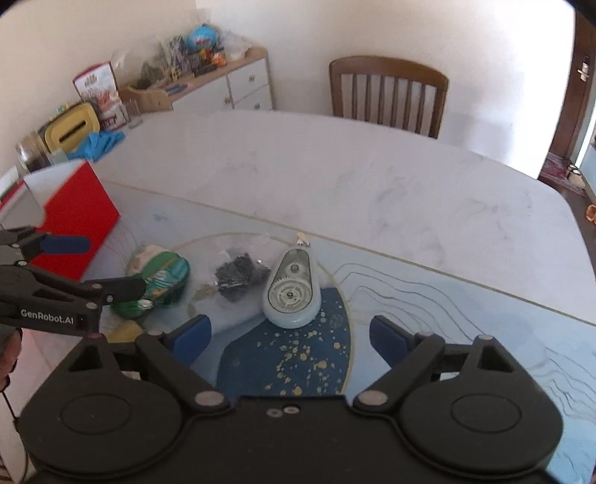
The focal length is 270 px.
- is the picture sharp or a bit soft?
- a bit soft and grainy
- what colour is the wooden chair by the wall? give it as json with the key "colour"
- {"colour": "brown"}
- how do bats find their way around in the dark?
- many bats make high-pitched sounds and listen for the echoes.
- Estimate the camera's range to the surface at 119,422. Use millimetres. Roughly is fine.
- 42mm
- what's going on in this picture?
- a black gripper with blue pads is held over a table with a few small items on a patterned mat, with a chair and a cabinet behind.
